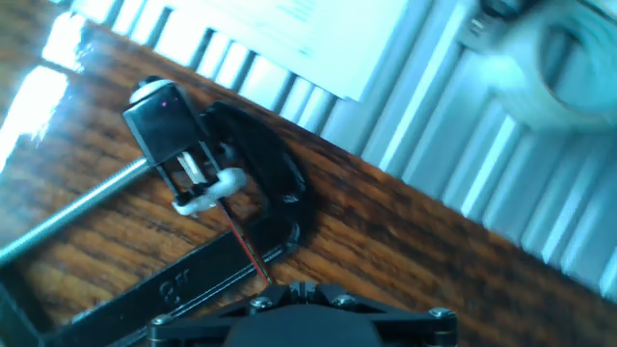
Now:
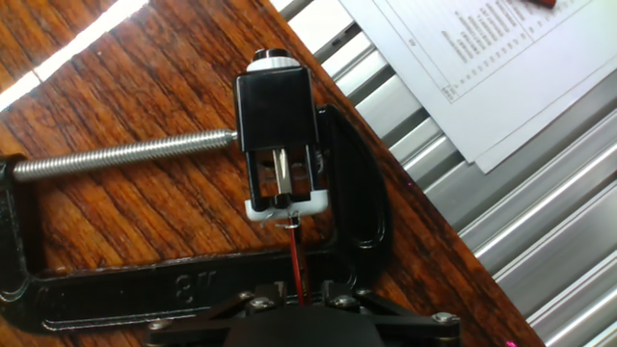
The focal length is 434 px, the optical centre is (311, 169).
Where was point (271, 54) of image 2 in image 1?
[145, 82]
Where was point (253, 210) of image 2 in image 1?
[179, 207]
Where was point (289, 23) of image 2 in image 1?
[155, 50]
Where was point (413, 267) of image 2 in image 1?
[339, 198]
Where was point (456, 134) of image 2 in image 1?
[324, 81]
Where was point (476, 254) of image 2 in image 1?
[382, 167]
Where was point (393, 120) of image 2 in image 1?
[273, 91]
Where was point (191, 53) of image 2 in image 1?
[90, 108]
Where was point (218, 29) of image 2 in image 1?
[103, 79]
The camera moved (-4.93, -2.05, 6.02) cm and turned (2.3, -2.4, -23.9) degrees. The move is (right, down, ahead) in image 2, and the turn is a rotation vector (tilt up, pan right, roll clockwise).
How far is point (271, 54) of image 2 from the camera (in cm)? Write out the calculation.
Match in image 1: (145, 82)
Lens distortion: small
With the camera's turn undone = (145, 82) rotated by (-2.3, 2.4, 23.9) degrees = (211, 46)
Parallax in x = 211 - 271 = -60 px
Pixels from centre = 211 - 311 = -100 px
Depth = (focal length * move right - pixels from centre * move ahead) / parallax = (434 * (-4.93) - (-100) * 6.02) / (-60) = (-2139.62 - (-602)) / (-60) = -1537.62 / (-60) = 25.6 cm
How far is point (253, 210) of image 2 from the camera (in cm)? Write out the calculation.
Match in image 1: (179, 207)
Lens distortion: small
With the camera's turn undone = (179, 207) rotated by (-2.3, 2.4, 23.9) degrees = (190, 171)
Parallax in x = 190 - 253 = -63 px
Pixels from centre = 190 - 311 = -121 px
Depth = (focal length * move right - pixels from centre * move ahead) / parallax = (434 * (-4.93) - (-121) * 6.02) / (-63) = (-2139.62 - (-728.42)) / (-63) = -1411.2 / (-63) = 22.4 cm
